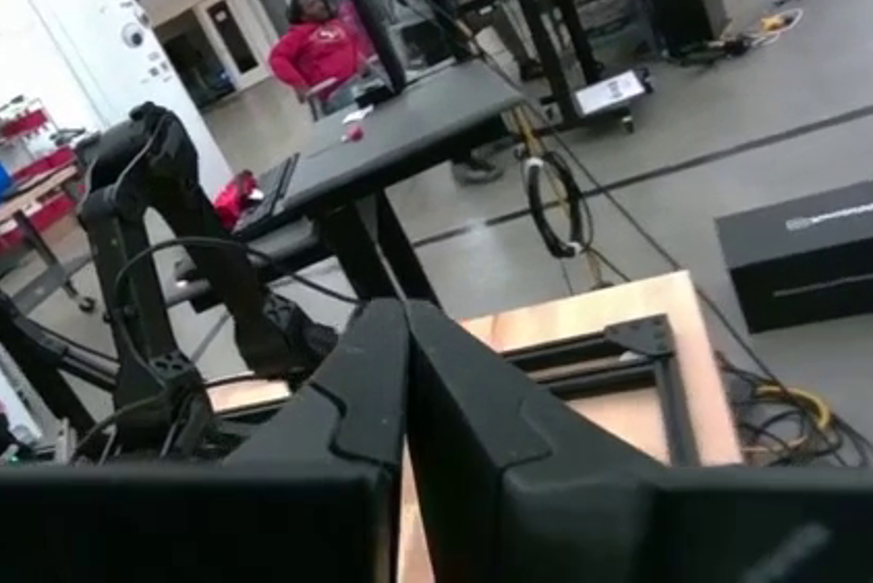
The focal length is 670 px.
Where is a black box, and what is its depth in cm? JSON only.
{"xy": [869, 247], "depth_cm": 155.3}
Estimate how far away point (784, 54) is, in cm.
313.5
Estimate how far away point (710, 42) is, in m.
3.54
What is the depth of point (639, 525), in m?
0.04
